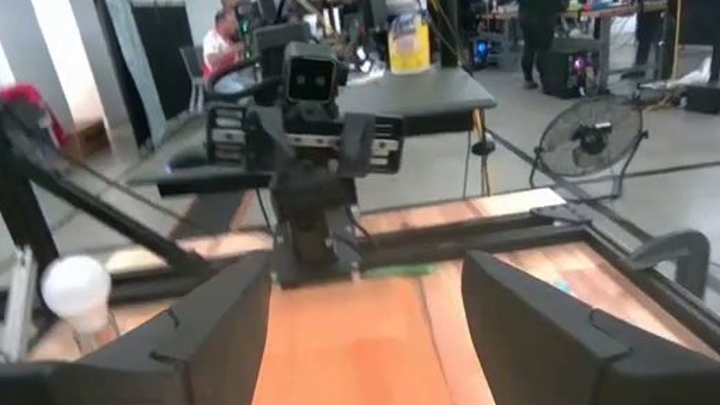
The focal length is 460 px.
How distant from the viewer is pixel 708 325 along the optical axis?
447mm

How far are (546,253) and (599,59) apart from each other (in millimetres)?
4751

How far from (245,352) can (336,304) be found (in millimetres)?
489

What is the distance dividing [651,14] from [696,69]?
0.64 metres

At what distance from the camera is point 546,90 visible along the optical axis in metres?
5.04

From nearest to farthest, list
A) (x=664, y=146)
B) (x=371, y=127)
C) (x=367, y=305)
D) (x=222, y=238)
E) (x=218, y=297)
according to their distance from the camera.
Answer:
(x=218, y=297)
(x=371, y=127)
(x=367, y=305)
(x=222, y=238)
(x=664, y=146)

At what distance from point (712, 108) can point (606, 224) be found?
7.323ft

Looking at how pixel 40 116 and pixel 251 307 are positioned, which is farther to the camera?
pixel 40 116

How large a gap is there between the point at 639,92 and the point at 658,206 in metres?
2.27

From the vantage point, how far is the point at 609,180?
2.84 meters

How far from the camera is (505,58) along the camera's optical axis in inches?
232.12

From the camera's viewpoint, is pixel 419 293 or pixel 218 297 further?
pixel 419 293

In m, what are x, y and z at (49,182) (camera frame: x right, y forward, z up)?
(-0.390, 0.538, 0.025)

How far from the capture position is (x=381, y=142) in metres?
0.45

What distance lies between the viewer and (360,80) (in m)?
1.23

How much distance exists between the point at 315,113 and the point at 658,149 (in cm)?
351.3

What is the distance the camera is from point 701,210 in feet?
7.95

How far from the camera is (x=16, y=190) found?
20.95 inches

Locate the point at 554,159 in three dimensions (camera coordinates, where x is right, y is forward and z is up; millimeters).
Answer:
(1149, 2776, 256)

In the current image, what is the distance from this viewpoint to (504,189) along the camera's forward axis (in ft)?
9.77

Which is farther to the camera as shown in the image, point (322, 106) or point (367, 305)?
point (367, 305)

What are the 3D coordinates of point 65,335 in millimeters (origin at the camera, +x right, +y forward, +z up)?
(-385, 564, -174)

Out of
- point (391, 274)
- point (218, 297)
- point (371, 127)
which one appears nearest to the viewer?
point (218, 297)
